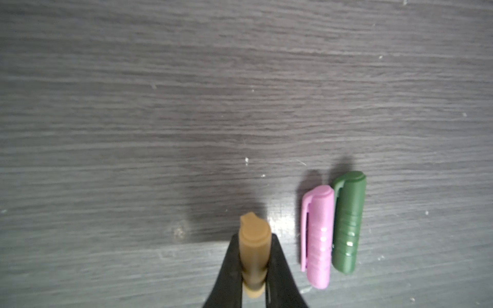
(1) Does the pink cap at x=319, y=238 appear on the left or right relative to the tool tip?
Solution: right
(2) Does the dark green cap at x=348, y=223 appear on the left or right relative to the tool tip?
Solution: right
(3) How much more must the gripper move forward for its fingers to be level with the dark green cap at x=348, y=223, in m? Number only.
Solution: 0.007
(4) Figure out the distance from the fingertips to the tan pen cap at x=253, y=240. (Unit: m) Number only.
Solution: 0.034
